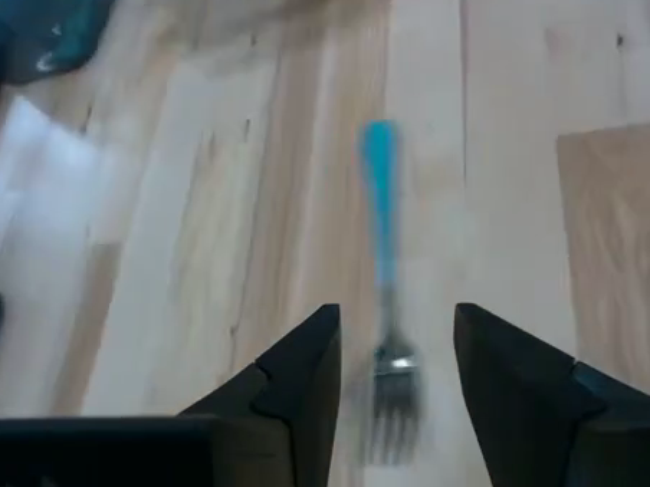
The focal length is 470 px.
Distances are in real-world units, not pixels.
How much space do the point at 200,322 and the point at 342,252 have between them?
9.0 centimetres

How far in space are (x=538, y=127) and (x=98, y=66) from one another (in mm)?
364

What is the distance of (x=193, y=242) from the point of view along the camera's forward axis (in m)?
0.286

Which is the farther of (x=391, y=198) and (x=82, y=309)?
(x=82, y=309)

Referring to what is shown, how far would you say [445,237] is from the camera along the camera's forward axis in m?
0.218

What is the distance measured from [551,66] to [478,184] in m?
0.073

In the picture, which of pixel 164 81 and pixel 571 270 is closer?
pixel 571 270

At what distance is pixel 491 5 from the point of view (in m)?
0.257

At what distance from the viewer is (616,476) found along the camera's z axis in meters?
0.049

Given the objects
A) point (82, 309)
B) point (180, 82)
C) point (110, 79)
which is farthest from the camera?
point (110, 79)

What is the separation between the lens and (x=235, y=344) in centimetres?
24.7

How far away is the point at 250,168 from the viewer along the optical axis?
28.9cm

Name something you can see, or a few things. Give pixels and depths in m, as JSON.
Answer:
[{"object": "turquoise-handled fork", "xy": [381, 254], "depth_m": 0.229}]

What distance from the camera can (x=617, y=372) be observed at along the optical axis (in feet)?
0.552

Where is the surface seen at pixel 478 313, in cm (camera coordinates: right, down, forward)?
(3.3, 1.5, 9.7)

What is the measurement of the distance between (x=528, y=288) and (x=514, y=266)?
0.011m

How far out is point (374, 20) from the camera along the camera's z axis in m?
0.291

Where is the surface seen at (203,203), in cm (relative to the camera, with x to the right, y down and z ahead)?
(-7.5, -2.5, 29.5)
